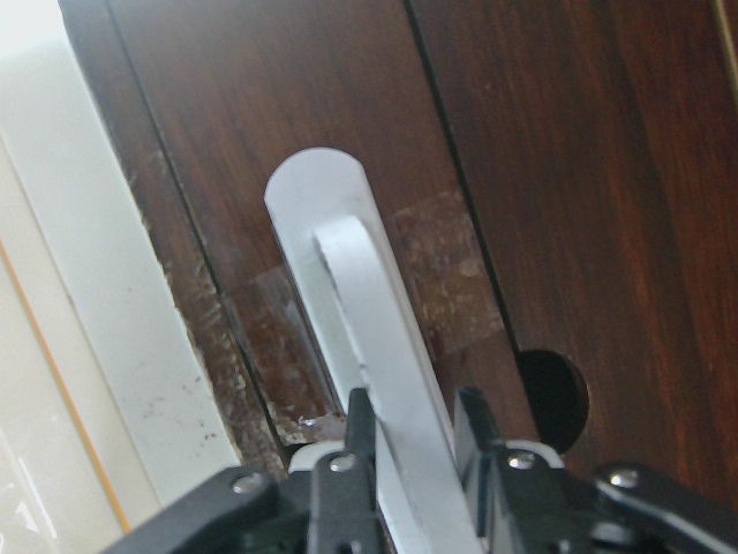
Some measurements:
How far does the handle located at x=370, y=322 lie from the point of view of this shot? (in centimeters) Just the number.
12.8
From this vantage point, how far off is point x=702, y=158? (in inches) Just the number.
6.9
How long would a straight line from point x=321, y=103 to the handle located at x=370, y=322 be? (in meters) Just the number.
0.068
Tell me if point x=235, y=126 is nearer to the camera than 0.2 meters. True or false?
true
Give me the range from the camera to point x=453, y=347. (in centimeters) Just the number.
16.9
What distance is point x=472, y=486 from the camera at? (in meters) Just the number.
0.120
